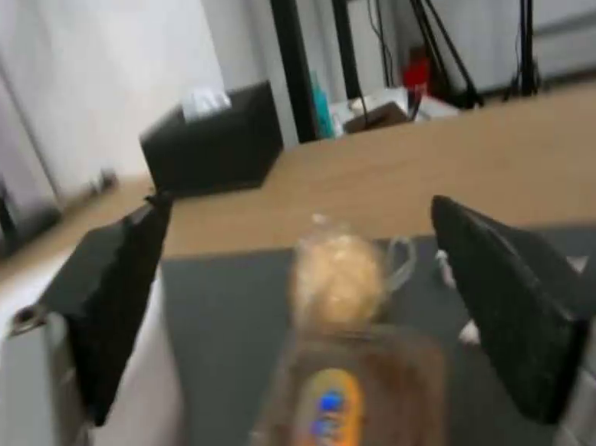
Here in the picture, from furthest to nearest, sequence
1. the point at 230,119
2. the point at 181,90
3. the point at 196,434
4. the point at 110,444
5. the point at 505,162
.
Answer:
1. the point at 181,90
2. the point at 230,119
3. the point at 505,162
4. the point at 196,434
5. the point at 110,444

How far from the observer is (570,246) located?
0.32 m

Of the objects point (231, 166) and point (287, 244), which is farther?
point (231, 166)

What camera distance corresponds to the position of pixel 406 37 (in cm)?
261.0

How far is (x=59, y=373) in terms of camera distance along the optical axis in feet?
0.23

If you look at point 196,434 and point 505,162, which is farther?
point 505,162

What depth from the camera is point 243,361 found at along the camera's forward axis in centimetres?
33.2

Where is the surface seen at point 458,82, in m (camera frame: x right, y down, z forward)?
(1.080, -0.717, 2.582)

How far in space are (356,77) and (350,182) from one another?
0.86 m

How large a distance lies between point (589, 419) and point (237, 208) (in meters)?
0.50

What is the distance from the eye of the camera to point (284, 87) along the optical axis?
88.8cm

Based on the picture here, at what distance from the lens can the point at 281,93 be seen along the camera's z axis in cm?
88.4

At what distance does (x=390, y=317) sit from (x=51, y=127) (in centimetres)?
84.9

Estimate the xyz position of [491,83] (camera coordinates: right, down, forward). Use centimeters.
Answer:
(132.3, -72.1, 263.4)

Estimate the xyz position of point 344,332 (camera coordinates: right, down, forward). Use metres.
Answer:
(0.035, 0.063, 0.293)

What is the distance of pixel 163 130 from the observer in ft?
2.00

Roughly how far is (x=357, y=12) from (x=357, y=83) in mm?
412

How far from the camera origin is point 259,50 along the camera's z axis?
2.645ft

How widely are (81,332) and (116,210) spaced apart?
2.280ft

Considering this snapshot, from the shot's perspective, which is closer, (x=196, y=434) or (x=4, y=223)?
(x=196, y=434)

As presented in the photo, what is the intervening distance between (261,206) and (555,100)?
40.2 centimetres

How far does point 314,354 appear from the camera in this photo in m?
0.29

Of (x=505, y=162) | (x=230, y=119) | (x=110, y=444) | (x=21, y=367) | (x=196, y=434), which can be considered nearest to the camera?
(x=21, y=367)
